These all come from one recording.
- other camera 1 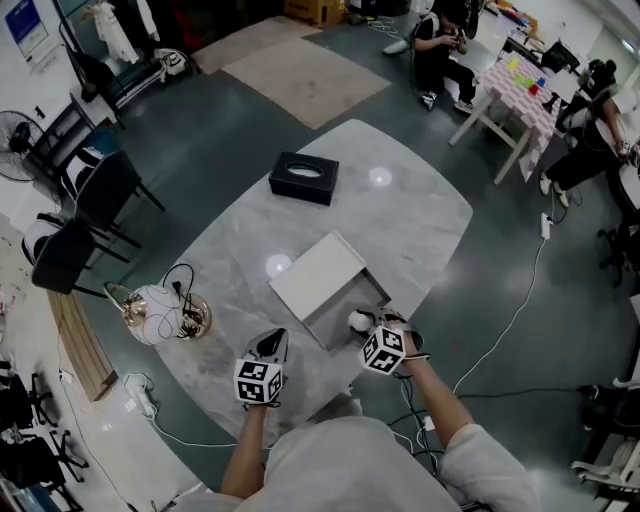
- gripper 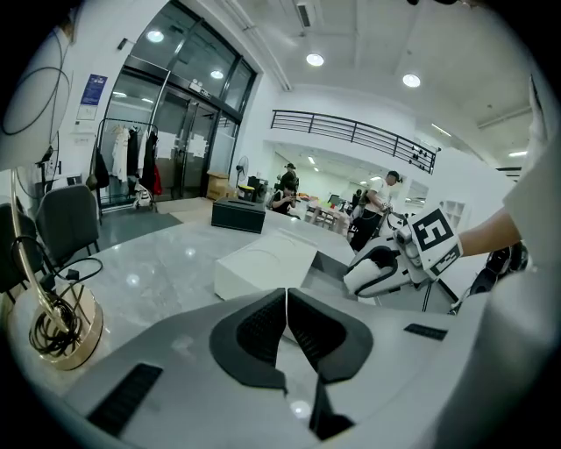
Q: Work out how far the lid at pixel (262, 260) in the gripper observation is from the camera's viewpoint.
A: That's 0.25 meters.
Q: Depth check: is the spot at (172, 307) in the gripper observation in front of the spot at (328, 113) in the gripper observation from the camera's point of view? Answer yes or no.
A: yes
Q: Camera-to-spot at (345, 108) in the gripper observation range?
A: The depth is 3.49 meters.
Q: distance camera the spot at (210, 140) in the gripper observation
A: Roughly 2.89 meters.
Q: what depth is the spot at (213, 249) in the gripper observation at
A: The camera is 0.35 meters from the spot at (213, 249) in the gripper observation.
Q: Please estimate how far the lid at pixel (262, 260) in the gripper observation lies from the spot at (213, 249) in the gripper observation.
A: I get 0.19 meters.
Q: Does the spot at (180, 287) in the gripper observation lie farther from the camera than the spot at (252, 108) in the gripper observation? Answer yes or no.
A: no
